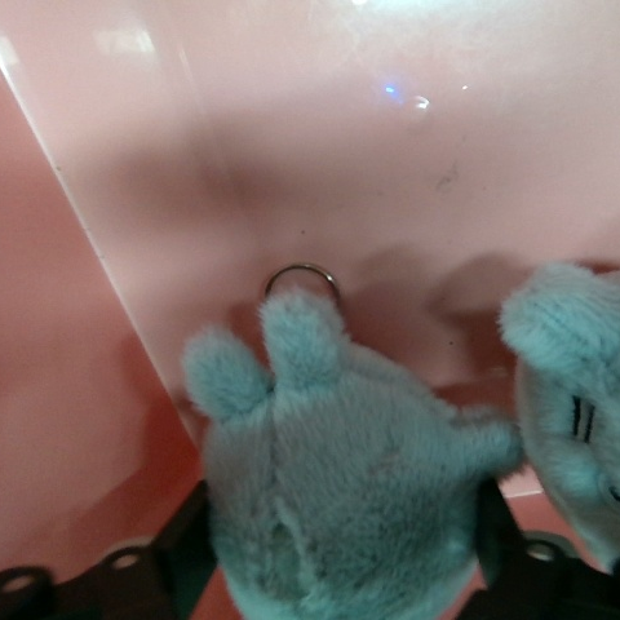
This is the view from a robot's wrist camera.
What's the z-distance of the grey plush toy near (x=341, y=465) from the camera?
12.1 cm.
What's the image-vertical offset of the grey plush toy near (x=341, y=465) from the gripper's line in the wrist camera?
2.7 cm up.
